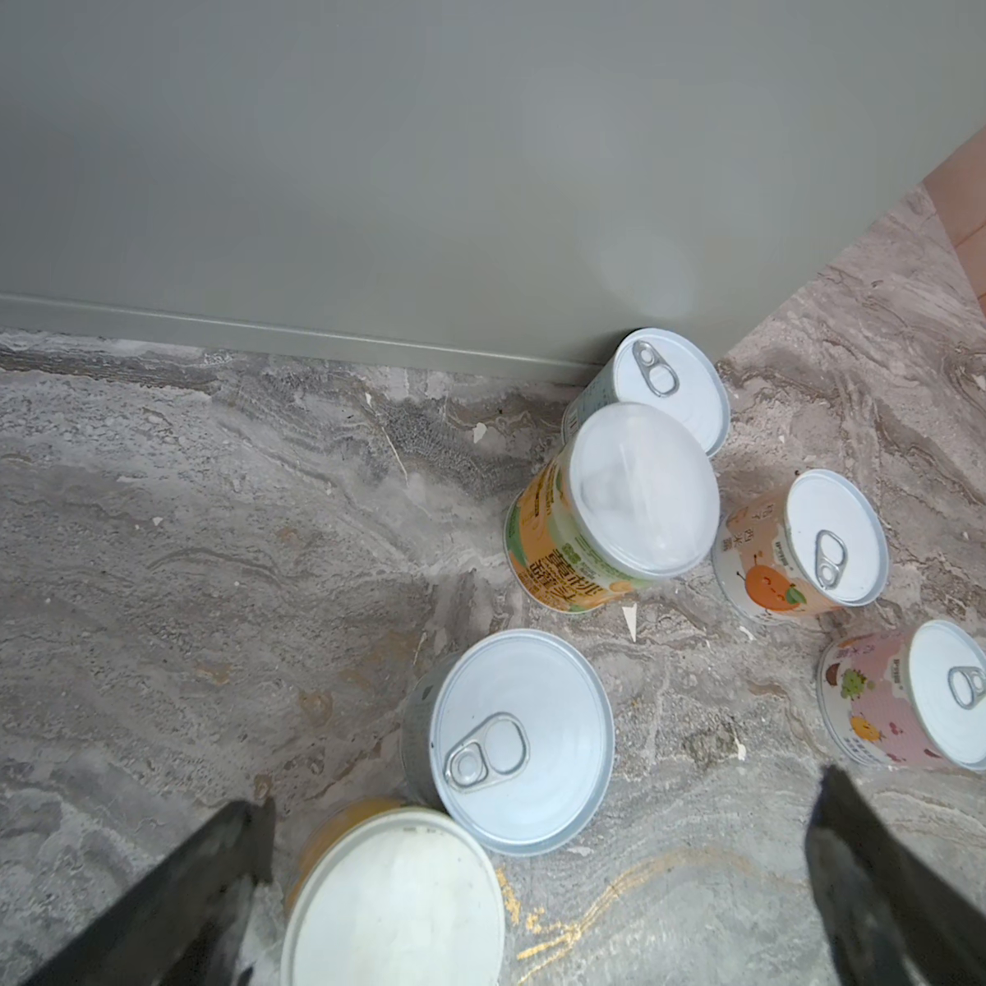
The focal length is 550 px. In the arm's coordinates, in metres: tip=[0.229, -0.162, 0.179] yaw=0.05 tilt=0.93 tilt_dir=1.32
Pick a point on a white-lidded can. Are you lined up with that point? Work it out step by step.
White-lidded can: at (659, 371)
Going straight down, the gripper lands at: (380, 788)
Gap right in the picture: about 0.120 m
Gap up in the picture: about 0.191 m
Picture right, in the arm's axes = (cos(yaw), sin(yaw)) = (cos(0.05), sin(0.05)) = (0.999, 0.050)
Picture up, in the arm's axes = (-sin(yaw), cos(yaw)) = (-0.050, 0.999)
Move = gap right * picture right + gap up * picture up = 0.120 * (0.999, 0.050) + 0.191 * (-0.050, 0.999) = (0.110, 0.197) m
Goal = tip + move = (0.229, -0.162) + (0.110, 0.197) = (0.339, 0.035) m
Distance to move = sqrt(0.110^2 + 0.197^2) = 0.226 m
Lined up (within 0.02 m)? 0.226 >= 0.02, so no
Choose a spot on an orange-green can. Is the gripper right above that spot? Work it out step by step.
Orange-green can: at (610, 525)
Going straight down, the gripper lands at: (380, 788)
Gap right in the picture: about 0.069 m
Gap up in the picture: about 0.092 m
Picture right, in the arm's axes = (cos(yaw), sin(yaw)) = (cos(0.05), sin(0.05)) = (0.999, 0.050)
Picture up, in the arm's axes = (-sin(yaw), cos(yaw)) = (-0.050, 0.999)
Move = gap right * picture right + gap up * picture up = 0.069 * (0.999, 0.050) + 0.092 * (-0.050, 0.999) = (0.064, 0.095) m
Goal = tip + move = (0.229, -0.162) + (0.064, 0.095) = (0.293, -0.067) m
Distance to move = sqrt(0.064^2 + 0.095^2) = 0.115 m
Lined up (within 0.02 m)? 0.115 >= 0.02, so no
